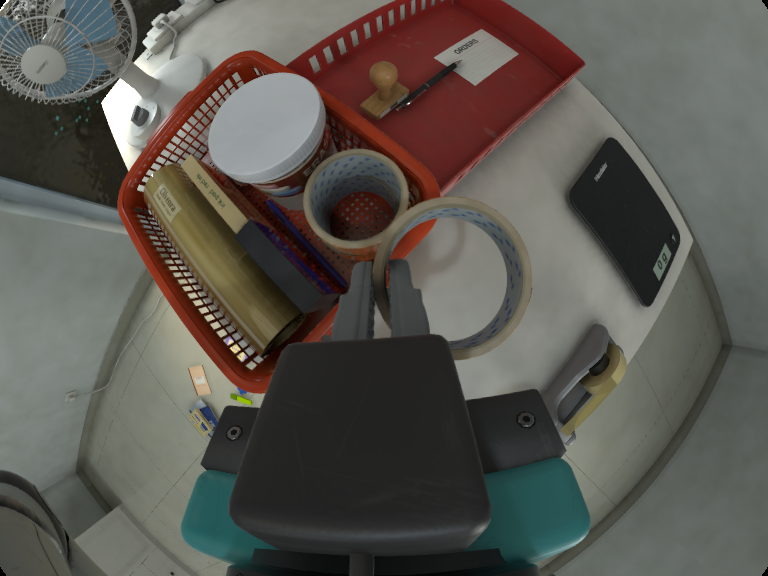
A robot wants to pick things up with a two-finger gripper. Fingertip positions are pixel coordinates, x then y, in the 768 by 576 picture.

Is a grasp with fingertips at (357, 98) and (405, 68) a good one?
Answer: Yes

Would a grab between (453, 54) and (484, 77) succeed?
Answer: No

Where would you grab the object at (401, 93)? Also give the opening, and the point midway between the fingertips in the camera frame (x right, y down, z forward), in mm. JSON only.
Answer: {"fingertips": [[360, 86], [405, 75]], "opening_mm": 55, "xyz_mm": [-1, -242, 273]}

